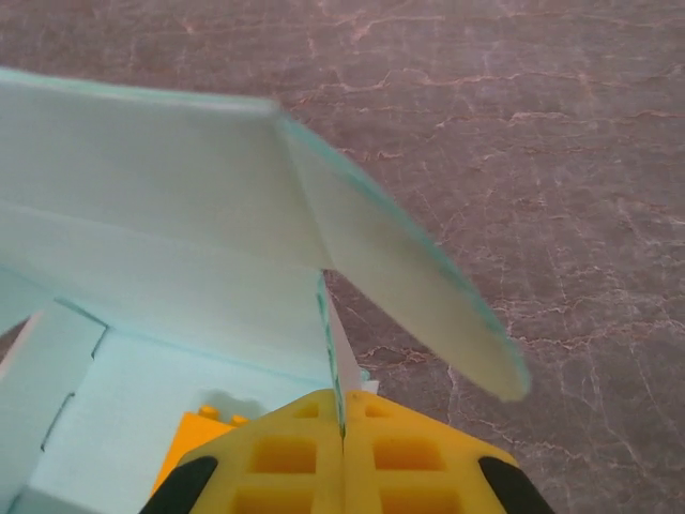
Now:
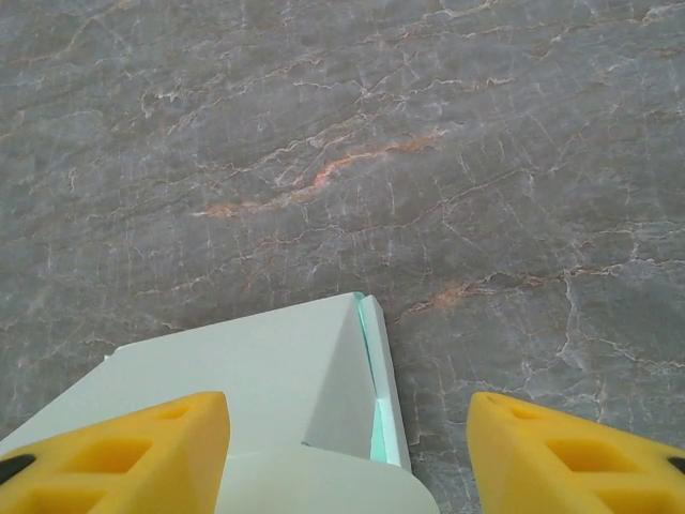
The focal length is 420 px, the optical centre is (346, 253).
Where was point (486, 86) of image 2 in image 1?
[376, 159]
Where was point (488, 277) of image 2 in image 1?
[372, 352]
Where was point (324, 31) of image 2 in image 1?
[220, 85]
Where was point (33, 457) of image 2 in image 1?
on the gripper
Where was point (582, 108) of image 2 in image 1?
[462, 190]
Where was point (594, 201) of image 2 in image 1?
[473, 278]
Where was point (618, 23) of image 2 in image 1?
[490, 120]
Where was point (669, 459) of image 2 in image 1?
on the gripper
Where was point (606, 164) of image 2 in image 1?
[483, 243]
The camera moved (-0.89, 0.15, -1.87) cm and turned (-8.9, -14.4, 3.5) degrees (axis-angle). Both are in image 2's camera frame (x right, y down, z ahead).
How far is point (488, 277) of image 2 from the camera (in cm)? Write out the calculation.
Match in image 1: (372, 352)
Lens distortion: small
Corrected for the turn = (372, 352) rotated by (8.9, 14.4, -3.5) degrees = (484, 283)
Disparity in y = 283 - 277 = 6 px, too small to triangulate
Depth by eye ≈ 22.7 cm
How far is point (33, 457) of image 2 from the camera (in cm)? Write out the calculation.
Match in image 1: it moves with the camera, so can't triangulate
Depth by eye ≈ 6.4 cm
